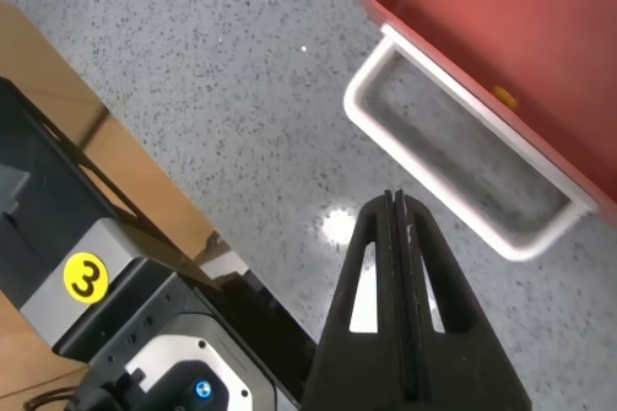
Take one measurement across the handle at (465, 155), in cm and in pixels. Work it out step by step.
True size ~ 15.0 cm
Edge pixels: (362, 65), (558, 237)
Size in pixels = sqrt((558 - 362)**2 + (237 - 65)**2) = 261 px
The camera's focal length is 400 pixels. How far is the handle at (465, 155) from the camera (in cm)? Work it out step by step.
Depth = focal length * true size / size in pixels = 400 * 15.0 / 261 = 23.0 cm
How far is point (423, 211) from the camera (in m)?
0.115
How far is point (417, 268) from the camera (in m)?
0.094
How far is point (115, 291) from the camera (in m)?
0.377
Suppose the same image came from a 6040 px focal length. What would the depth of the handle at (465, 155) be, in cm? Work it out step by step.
Depth = focal length * true size / size in pixels = 6040 * 15.0 / 261 = 347.1 cm
